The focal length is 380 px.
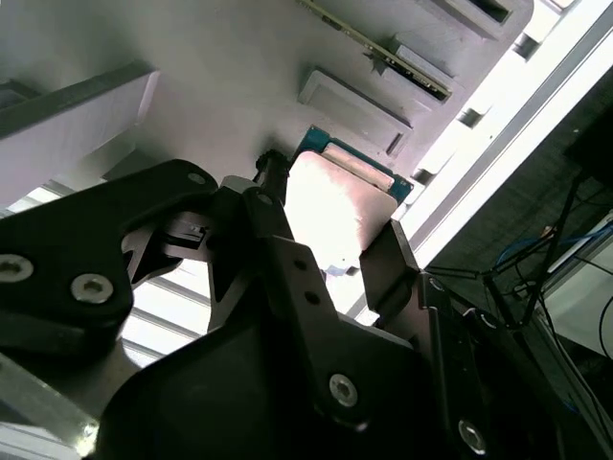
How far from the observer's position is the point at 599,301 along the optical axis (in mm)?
1153

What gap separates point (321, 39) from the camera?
17.9 cm

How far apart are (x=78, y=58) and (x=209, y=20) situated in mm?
72

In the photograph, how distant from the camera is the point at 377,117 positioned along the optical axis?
0.608 feet

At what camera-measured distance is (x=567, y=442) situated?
0.08 m

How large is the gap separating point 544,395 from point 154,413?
0.09 m

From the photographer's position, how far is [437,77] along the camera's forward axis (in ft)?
0.54

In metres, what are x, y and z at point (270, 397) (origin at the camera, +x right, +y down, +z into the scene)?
(-0.006, 0.030, 0.066)

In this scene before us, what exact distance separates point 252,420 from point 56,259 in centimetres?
4.4

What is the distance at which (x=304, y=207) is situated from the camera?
5.68 inches

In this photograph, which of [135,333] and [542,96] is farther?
[135,333]

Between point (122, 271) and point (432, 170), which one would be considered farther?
point (432, 170)

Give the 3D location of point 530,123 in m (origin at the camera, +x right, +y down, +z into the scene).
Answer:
(0.120, -0.055, 0.200)

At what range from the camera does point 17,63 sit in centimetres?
19.4

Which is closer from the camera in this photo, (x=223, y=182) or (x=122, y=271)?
(x=122, y=271)

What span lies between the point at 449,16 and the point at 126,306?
17.8 cm

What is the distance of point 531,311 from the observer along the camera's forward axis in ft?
3.09

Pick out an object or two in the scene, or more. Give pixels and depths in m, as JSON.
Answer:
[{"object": "cpu", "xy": [334, 204], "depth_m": 0.144}]
